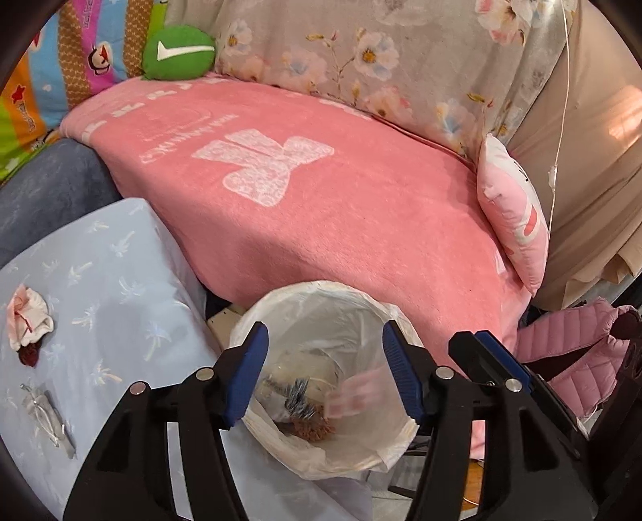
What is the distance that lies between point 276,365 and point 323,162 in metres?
0.408

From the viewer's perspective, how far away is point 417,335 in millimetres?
319

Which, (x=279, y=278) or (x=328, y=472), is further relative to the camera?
(x=279, y=278)

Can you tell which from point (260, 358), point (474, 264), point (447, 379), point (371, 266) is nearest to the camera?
point (447, 379)

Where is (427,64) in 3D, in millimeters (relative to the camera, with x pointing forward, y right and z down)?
(538, 316, -620)

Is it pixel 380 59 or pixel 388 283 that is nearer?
pixel 388 283

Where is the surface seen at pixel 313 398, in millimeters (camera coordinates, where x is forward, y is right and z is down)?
(390, -22, 243)

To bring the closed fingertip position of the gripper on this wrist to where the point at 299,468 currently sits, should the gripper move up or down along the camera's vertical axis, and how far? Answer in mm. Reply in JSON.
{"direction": "down", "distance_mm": 170}

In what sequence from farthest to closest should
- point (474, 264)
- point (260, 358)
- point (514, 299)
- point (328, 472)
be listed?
point (514, 299) → point (474, 264) → point (328, 472) → point (260, 358)

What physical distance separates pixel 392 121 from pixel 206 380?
3.013 feet

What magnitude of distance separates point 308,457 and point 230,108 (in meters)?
0.778

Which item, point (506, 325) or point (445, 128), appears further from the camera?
point (445, 128)

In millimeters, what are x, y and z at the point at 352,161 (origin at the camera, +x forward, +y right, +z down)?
(516, 58, -225)

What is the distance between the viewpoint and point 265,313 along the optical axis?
0.951 feet

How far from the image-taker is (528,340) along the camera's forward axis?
1.932 ft

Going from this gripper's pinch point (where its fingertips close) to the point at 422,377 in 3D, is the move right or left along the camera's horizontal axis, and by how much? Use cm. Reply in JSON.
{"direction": "right", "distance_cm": 3.5}

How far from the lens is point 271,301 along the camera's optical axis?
0.294m

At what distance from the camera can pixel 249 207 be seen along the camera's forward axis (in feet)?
1.151

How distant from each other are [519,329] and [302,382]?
2.630 ft

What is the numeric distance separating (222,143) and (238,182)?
152 mm

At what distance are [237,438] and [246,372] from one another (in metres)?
0.188

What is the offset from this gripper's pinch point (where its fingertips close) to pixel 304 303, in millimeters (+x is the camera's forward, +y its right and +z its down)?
(211, -30, 24)

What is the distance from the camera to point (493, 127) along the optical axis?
582 millimetres

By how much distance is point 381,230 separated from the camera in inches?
15.82

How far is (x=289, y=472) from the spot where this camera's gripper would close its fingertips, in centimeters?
20.1

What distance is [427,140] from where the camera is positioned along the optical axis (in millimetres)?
744

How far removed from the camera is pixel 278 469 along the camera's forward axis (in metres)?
0.188
